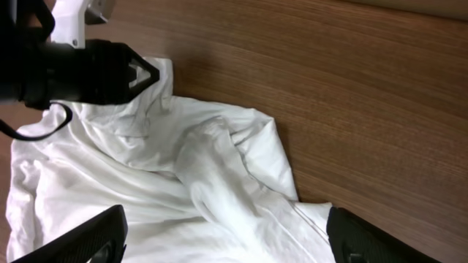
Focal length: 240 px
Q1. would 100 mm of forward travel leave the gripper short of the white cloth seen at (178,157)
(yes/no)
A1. yes

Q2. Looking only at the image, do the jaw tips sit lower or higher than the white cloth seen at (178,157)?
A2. lower

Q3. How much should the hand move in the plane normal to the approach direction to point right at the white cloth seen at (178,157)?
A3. left by 76 mm, down by 99 mm

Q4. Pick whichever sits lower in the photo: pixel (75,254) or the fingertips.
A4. pixel (75,254)

